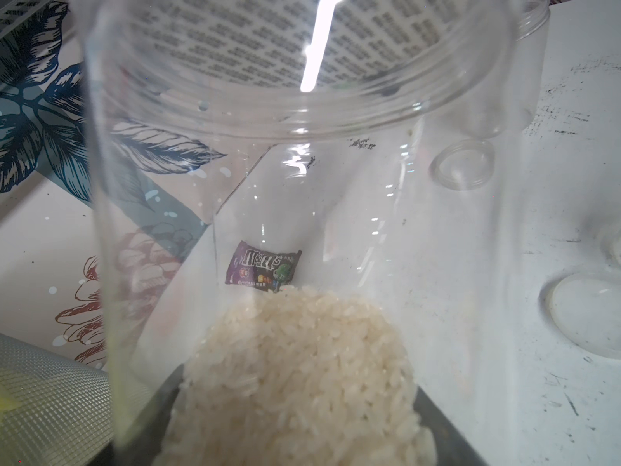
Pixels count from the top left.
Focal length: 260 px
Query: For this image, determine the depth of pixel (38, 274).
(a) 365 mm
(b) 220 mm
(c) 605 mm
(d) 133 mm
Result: (a)
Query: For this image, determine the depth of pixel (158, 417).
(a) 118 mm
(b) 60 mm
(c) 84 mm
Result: (b)
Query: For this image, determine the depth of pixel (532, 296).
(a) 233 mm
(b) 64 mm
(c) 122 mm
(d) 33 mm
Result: (a)
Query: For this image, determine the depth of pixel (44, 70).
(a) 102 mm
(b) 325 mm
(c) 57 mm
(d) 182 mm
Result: (b)
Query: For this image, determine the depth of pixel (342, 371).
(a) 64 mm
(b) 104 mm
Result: (a)
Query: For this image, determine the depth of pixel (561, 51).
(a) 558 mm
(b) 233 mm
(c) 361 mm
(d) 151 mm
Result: (c)
